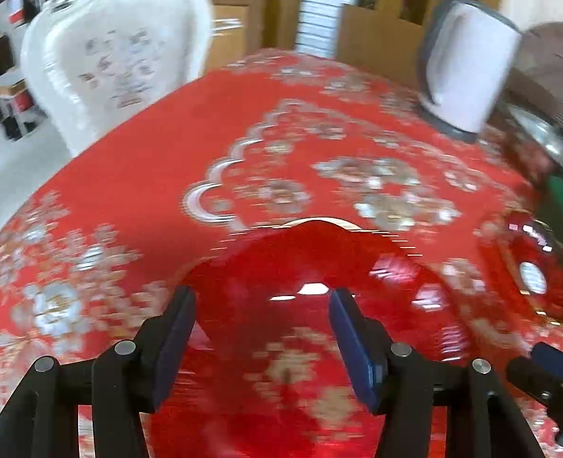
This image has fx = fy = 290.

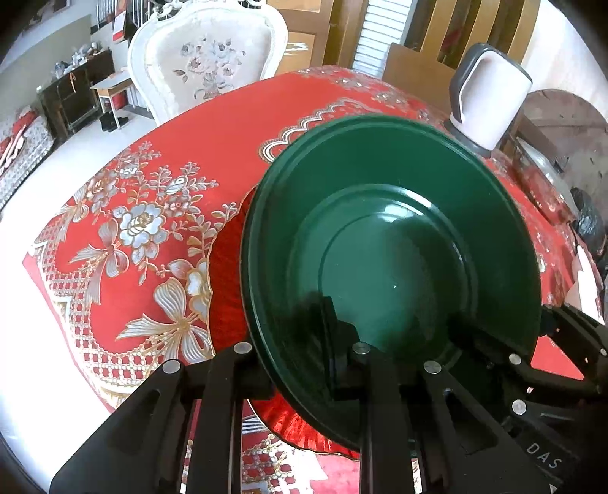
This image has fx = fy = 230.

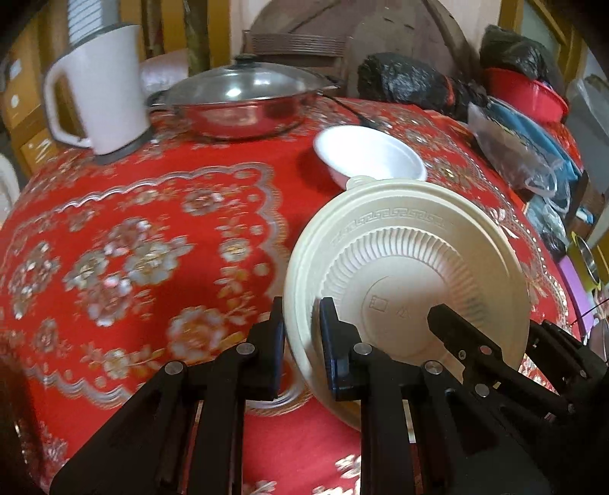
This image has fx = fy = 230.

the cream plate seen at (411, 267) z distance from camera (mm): 157
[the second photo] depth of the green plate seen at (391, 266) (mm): 141
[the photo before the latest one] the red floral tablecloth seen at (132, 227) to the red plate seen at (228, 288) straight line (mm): 134
